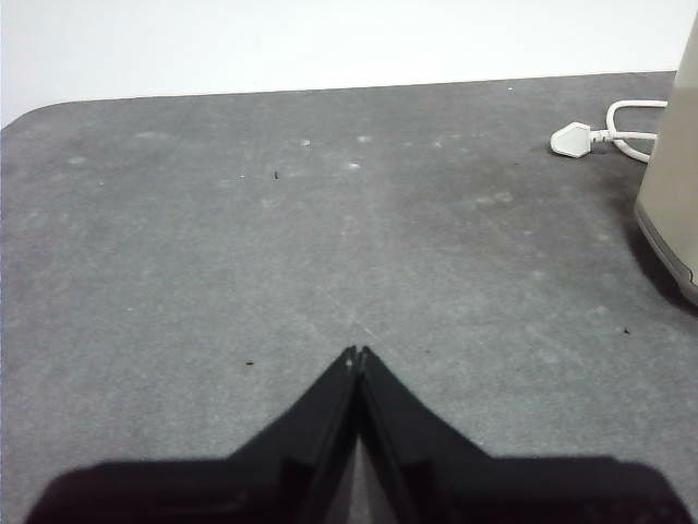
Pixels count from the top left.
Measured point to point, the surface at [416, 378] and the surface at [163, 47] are 59.8cm apart.
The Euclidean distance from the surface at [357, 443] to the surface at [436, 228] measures 28.6cm.
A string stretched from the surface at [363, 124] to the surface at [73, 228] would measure 32.8cm.
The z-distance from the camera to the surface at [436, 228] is 38.9cm.
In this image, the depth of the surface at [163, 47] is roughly 65.9cm.
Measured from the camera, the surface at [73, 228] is 40.0cm away.
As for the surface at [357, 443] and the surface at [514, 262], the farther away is the surface at [514, 262].
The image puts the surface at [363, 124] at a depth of 58.4cm.
